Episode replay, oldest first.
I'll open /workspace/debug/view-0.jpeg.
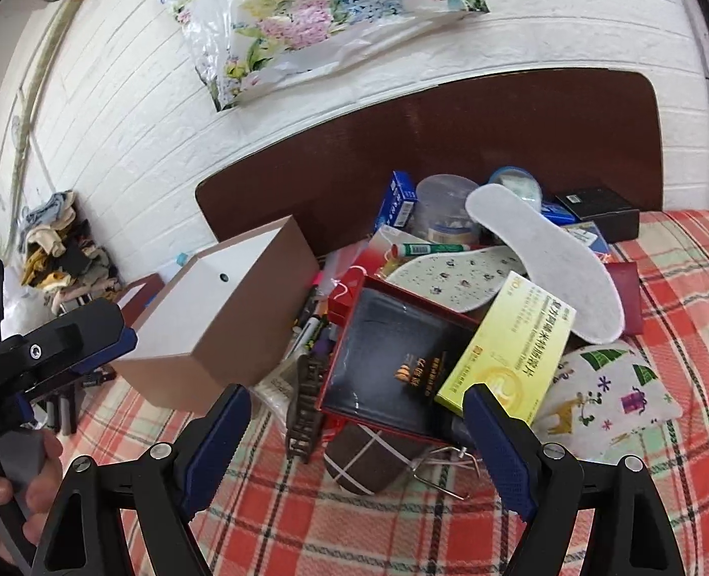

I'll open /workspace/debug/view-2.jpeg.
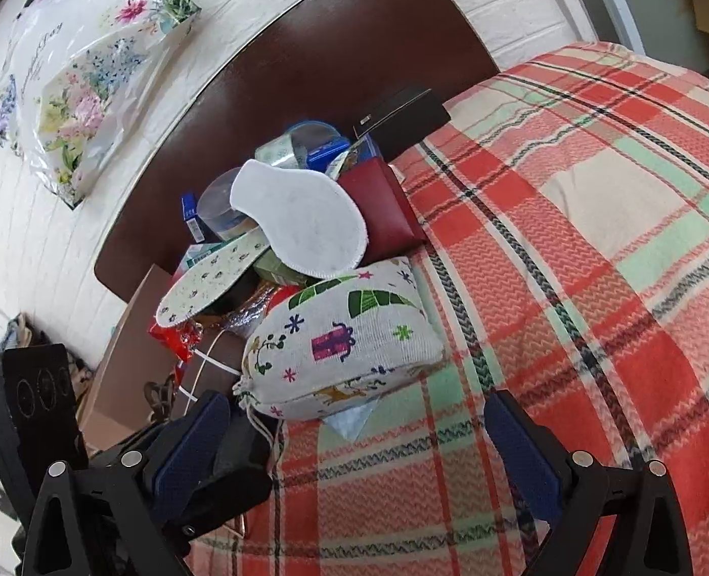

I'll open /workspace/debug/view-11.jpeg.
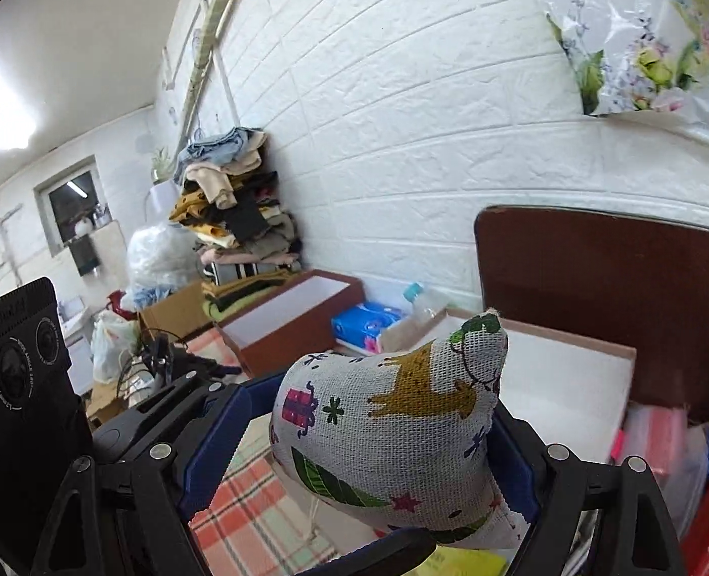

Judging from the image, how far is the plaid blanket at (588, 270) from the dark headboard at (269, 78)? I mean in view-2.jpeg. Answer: 419mm
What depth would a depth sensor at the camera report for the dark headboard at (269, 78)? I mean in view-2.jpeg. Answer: 341mm
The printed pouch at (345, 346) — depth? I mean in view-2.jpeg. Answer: 150mm
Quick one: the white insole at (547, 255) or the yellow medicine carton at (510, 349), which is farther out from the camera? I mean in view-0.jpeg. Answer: the white insole
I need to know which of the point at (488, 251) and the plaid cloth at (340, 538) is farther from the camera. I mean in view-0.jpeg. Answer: the point at (488, 251)
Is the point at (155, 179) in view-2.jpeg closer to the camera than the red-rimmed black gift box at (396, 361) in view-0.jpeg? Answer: no
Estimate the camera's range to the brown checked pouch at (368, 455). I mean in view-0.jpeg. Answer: 213mm
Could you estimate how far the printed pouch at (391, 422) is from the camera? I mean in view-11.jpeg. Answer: 80mm
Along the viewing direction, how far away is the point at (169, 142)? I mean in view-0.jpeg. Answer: 511mm
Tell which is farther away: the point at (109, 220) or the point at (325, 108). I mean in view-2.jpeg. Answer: the point at (109, 220)
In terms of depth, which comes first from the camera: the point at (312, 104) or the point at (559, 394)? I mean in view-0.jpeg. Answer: the point at (559, 394)
